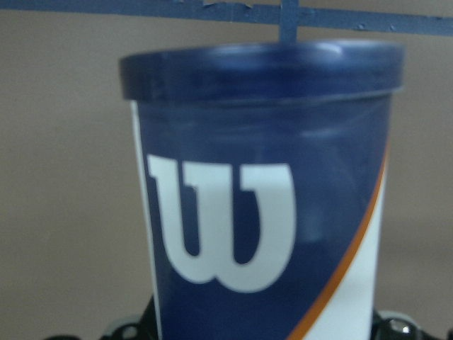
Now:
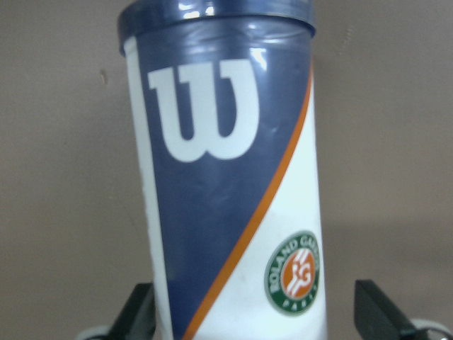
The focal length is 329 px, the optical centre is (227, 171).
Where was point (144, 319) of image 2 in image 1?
on the gripper
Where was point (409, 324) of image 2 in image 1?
on the gripper
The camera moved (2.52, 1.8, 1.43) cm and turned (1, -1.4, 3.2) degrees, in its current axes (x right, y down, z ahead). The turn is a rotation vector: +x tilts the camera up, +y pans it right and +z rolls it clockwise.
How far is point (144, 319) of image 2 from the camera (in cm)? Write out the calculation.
Same point in image 1: it moves with the camera, so can't triangulate
Depth ≈ 12.9 cm
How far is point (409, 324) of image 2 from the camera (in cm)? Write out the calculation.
Same point in image 1: it moves with the camera, so can't triangulate
Depth ≈ 11.0 cm
